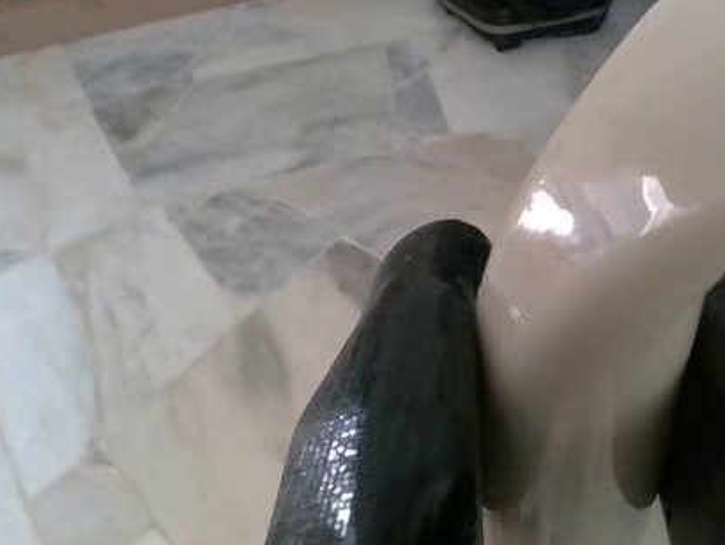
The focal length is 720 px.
Taking 150 millimeters as the threshold, is the surface at x=481, y=299 beyond it from the camera?
a. No b. Yes
a
how much further back is the surface at x=7, y=253 compared to the surface at x=642, y=418
a. 1033 millimeters b. 2029 millimeters c. 526 millimeters
a
depth of the surface at x=598, y=462
a. 192 millimeters b. 320 millimeters c. 69 millimeters d. 116 millimeters
c
